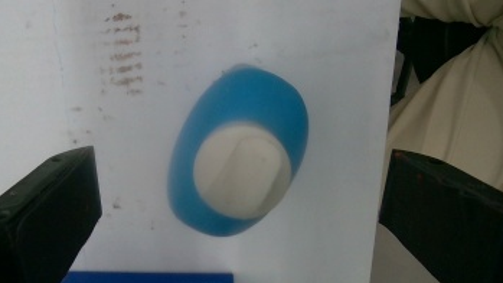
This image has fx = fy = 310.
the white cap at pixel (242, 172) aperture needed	3 centimeters
